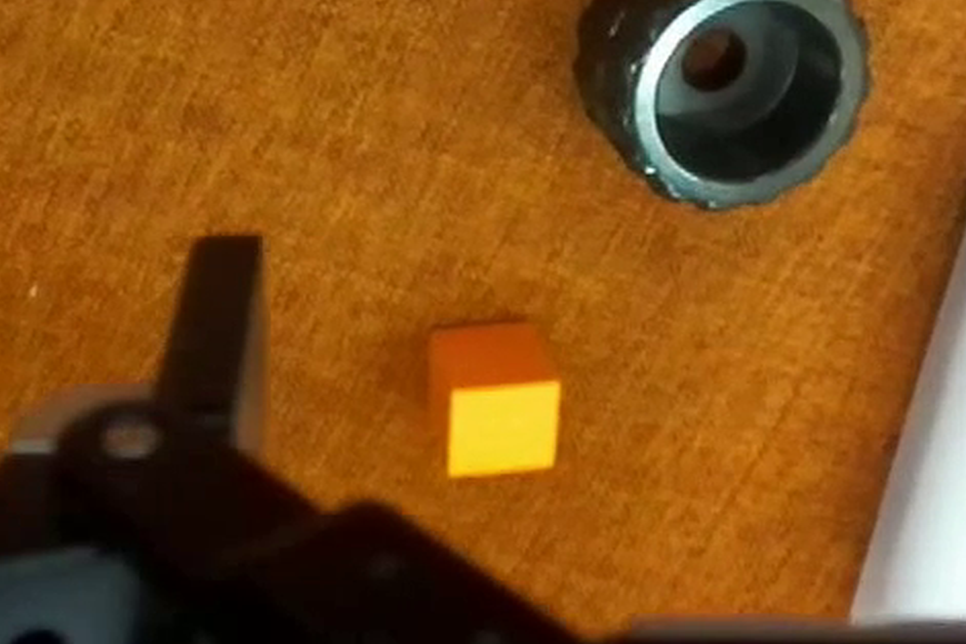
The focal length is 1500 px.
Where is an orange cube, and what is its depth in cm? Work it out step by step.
Pixel: (489, 357)
Opposite edges: (488, 325), (503, 472)
Apparent size = √((503 − 488)² + (472 − 325)²) = 148 px
Physical size ≈ 3.5 cm
Depth = focal length × physical size ÷ apparent size = 1500 × 3.5 ÷ 148 = 35.5 cm
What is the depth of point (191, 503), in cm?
10.7
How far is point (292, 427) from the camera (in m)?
0.374
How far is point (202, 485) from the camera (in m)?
0.109
